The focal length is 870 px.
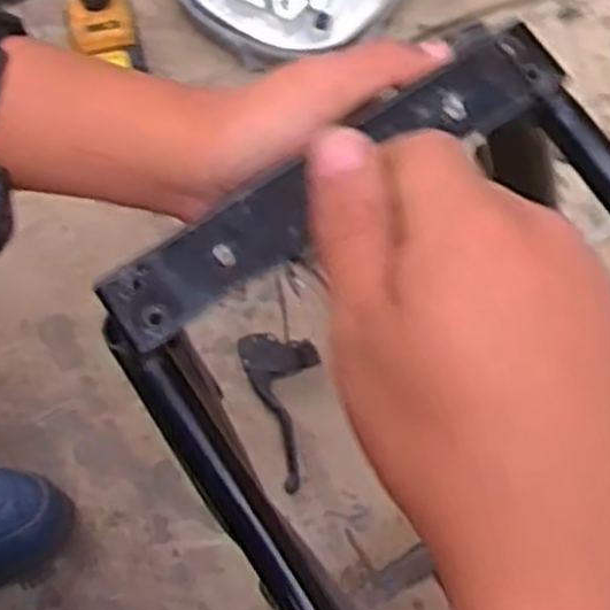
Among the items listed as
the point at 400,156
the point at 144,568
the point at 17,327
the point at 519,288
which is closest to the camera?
the point at 519,288

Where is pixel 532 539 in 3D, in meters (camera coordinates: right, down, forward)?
(0.054, 0.056, 0.208)

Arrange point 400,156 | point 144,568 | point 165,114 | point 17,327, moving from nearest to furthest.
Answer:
point 400,156 < point 165,114 < point 144,568 < point 17,327

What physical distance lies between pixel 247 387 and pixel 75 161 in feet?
1.672

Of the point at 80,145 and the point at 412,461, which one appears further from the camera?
the point at 80,145

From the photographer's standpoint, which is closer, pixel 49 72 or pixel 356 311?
pixel 356 311

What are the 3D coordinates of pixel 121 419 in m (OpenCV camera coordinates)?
(-0.178, 0.111, 0.842)

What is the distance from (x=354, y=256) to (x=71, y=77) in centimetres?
18.5

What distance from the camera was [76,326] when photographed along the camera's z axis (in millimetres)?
881

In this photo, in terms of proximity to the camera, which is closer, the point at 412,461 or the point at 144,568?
the point at 412,461

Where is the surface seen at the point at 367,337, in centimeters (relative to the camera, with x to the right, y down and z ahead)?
(1.7, 0.9, 23.2)

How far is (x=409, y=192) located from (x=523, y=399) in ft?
0.212

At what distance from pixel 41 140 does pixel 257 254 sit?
0.348 ft

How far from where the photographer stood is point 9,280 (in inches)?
35.62

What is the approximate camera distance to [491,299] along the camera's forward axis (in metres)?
0.217

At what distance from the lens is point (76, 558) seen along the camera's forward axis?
30.85 inches

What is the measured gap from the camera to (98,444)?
0.828 meters

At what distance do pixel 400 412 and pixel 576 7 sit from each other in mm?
1022

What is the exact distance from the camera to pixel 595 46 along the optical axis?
1.079 metres

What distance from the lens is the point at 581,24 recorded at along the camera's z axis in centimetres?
109.5

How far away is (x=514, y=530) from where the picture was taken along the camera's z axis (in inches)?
8.20

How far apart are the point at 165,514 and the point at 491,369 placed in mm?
635

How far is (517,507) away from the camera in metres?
0.209
